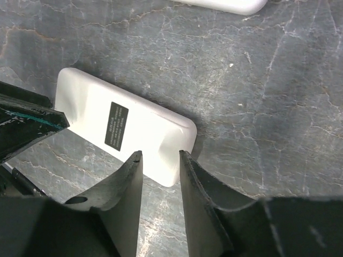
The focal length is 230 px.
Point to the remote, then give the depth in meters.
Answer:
(124, 125), 0.176 meters

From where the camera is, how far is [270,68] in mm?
140

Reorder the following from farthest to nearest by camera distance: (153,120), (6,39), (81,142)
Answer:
1. (6,39)
2. (81,142)
3. (153,120)

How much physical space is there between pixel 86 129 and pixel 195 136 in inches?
3.74

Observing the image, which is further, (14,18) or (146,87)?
(14,18)

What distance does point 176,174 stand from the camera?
168 mm

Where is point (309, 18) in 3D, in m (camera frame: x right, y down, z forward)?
(0.074, -0.059, 0.126)

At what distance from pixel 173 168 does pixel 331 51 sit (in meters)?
0.12

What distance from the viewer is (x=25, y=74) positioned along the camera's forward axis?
0.25m

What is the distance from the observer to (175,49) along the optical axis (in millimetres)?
164

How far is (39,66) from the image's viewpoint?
0.23 metres

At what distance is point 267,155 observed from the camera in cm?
15.1

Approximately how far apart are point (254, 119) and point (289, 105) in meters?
0.02

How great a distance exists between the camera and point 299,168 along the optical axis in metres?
0.14

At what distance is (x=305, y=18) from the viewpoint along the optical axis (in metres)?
0.13

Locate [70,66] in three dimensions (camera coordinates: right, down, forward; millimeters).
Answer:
(-94, -59, 213)

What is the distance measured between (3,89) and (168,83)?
0.15 meters

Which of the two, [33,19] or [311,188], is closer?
[311,188]
